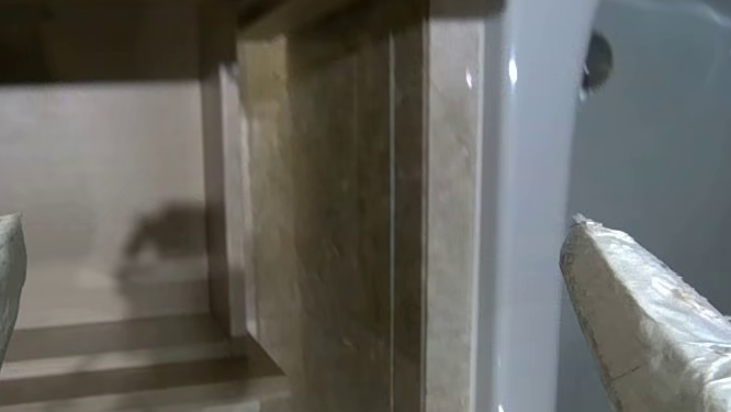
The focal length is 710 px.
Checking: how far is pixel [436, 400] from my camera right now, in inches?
24.2 in
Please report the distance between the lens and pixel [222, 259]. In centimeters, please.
77.8 cm
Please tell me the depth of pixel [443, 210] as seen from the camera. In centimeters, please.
60.7 cm
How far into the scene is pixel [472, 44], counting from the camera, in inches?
23.6 in
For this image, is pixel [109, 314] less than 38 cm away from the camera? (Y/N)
N
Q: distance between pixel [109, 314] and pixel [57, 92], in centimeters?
26.1 cm
